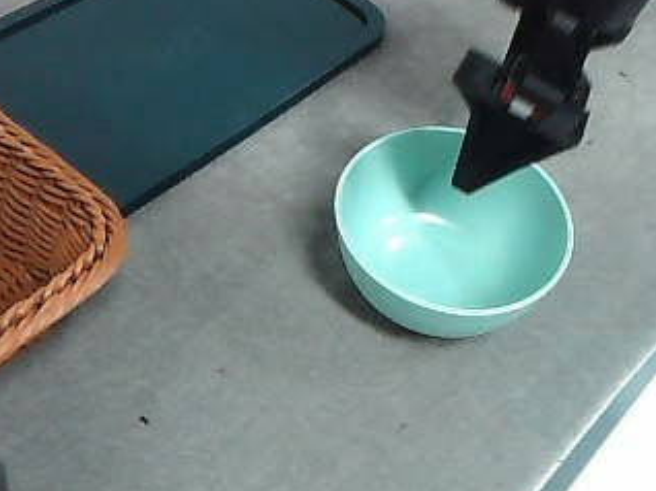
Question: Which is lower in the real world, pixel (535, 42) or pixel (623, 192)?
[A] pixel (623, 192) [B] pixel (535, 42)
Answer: [A]

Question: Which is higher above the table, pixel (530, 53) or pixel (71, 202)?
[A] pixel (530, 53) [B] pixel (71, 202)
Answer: [A]

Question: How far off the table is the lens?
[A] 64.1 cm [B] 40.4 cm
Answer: [B]

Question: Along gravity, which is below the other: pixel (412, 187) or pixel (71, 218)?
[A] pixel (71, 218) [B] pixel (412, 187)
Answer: [B]

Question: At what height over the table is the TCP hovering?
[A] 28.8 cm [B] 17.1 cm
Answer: [A]

